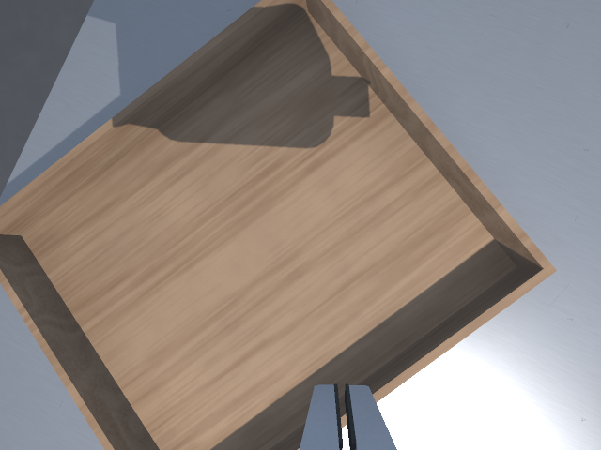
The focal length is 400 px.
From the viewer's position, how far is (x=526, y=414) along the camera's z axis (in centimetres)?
26.8

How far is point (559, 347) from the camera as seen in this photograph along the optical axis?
269 mm

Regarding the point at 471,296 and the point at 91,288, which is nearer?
the point at 471,296

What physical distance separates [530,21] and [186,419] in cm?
37.7

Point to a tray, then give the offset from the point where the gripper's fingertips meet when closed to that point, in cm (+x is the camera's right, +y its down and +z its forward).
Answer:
(254, 242), offset (-4.5, -3.6, 17.7)

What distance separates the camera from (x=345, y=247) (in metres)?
0.287

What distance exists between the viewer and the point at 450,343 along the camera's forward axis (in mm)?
239

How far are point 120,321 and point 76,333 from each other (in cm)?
3.1

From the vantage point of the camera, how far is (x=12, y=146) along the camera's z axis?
107.4cm

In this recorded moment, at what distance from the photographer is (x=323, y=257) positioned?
28.9 cm

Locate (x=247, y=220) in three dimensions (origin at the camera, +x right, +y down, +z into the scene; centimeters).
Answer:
(-3.9, -0.3, 29.7)

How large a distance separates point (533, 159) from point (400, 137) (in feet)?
0.306

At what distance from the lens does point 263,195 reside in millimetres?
297

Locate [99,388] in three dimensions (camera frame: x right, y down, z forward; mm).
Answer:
(-139, 113, 281)

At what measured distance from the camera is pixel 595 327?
0.876ft

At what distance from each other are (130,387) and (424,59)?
32.2 centimetres
